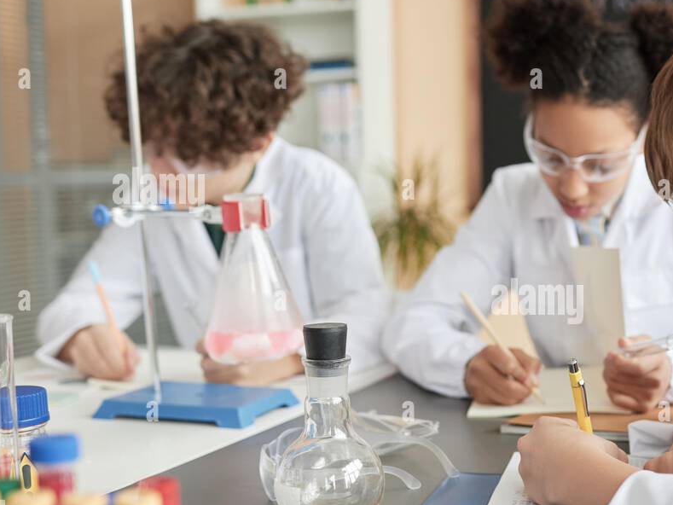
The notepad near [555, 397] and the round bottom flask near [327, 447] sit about 0.54 m from each other.
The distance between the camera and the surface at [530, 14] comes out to 1.93 m.
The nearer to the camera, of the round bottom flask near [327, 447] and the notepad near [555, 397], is the round bottom flask.
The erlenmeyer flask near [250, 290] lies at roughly 1.51 m from the camera.
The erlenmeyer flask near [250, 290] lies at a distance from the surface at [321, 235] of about 0.61 m.
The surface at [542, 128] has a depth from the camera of 1.83 m.
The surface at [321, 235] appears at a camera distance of 2.11 m.
